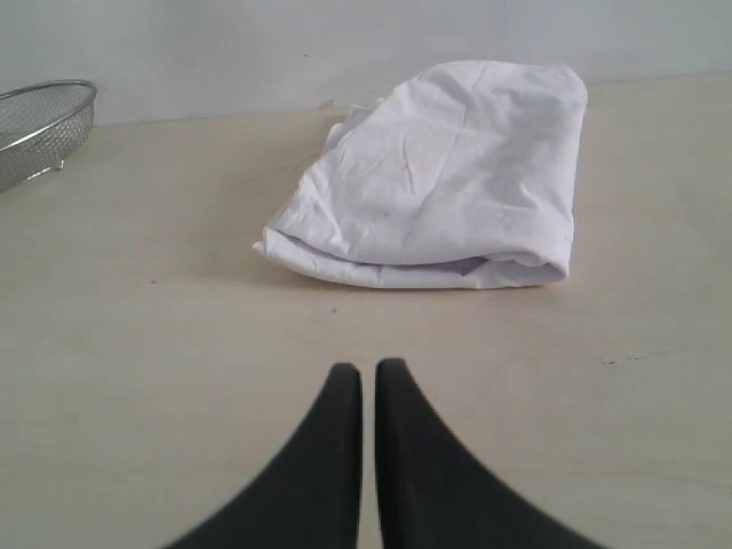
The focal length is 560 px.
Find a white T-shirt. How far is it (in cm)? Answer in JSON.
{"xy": [440, 184], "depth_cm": 43.3}
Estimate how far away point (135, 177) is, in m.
0.642
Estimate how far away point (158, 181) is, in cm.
62.3
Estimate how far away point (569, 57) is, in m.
0.606
